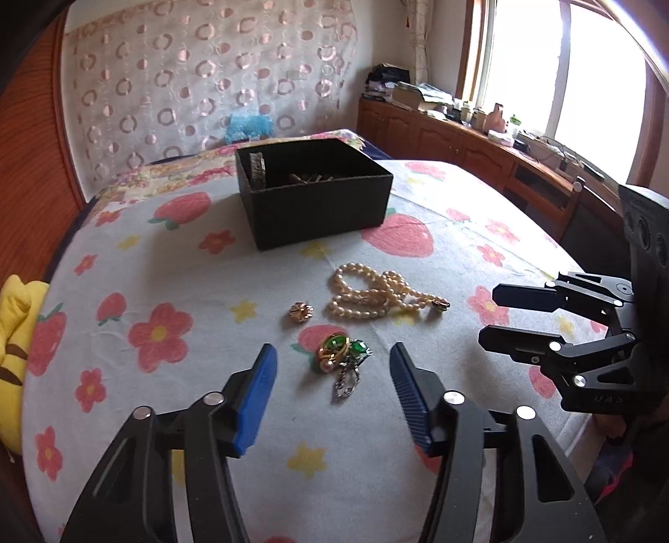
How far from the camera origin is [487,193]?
36.4 cm

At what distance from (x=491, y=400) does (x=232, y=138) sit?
2099mm

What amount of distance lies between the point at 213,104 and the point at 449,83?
182.4 cm

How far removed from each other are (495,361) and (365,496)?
0.416 ft

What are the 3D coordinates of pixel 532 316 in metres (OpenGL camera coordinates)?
(0.184, -0.030, -0.184)

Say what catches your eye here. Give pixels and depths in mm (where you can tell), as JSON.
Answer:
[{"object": "strawberry-print bedsheet", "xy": [167, 259], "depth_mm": 200}, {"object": "short silver chain", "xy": [345, 382]}]

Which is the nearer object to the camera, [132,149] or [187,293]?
[187,293]

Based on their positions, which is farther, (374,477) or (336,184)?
(336,184)

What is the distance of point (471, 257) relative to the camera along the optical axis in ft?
0.766

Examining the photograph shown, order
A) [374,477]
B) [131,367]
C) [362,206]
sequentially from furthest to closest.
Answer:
[362,206]
[131,367]
[374,477]

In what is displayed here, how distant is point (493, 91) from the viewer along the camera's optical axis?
1.258 meters

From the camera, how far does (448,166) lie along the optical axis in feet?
1.402

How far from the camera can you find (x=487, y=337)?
13.4 cm

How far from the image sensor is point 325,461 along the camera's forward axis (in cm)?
11.0

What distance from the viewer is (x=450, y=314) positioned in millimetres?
182

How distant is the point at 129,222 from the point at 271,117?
194.6 centimetres

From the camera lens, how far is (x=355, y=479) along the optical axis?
0.339ft

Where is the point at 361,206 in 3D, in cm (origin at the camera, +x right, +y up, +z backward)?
(2.4, 6.9, -22.3)
